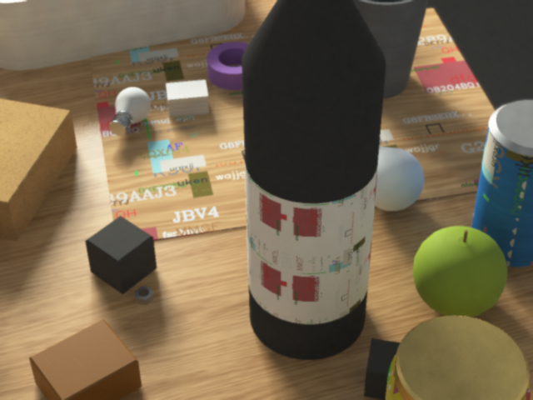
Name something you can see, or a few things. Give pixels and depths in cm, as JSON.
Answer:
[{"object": "block", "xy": [187, 98], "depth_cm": 96.3}, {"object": "bulb", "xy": [129, 110], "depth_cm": 94.3}]

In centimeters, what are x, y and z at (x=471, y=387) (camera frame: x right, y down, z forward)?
(12.3, 11.2, 62.5)

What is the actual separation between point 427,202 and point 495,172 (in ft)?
0.384

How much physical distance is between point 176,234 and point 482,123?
308 mm

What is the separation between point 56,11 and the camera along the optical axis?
39.49 inches

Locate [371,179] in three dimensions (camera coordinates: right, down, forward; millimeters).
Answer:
(67, -13, 674)

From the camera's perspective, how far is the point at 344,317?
0.743 meters

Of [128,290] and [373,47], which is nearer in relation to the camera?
[373,47]

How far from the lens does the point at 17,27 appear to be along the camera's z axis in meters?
1.002

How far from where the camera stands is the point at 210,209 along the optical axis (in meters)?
0.881

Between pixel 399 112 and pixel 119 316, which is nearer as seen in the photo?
pixel 119 316

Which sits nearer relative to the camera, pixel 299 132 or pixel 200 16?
pixel 299 132

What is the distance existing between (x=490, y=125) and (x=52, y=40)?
46.1 cm

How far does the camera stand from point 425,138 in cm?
94.8

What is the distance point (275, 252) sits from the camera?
69.8 cm

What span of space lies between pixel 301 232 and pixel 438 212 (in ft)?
0.774

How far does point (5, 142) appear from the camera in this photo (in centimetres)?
88.3

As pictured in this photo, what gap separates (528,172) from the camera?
2.489 feet
